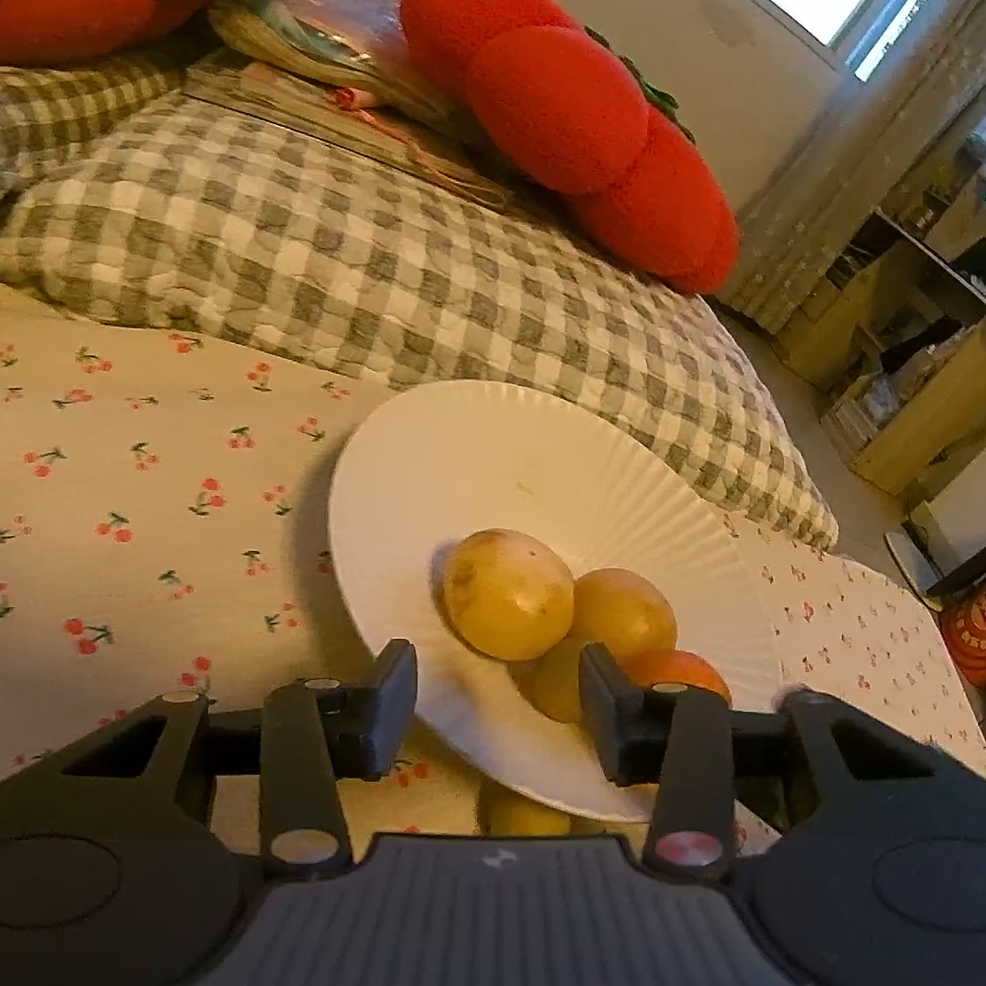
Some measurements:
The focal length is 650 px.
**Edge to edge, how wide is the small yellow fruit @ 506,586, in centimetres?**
Something like 4.6 cm.

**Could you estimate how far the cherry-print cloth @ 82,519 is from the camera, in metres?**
Roughly 0.205 m from the viewpoint.

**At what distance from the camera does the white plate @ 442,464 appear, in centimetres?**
Looks like 27.8 cm.

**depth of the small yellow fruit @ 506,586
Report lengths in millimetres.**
The depth is 223 mm.

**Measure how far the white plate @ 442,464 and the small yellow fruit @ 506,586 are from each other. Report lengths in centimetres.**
Around 7.6 cm, point to point.

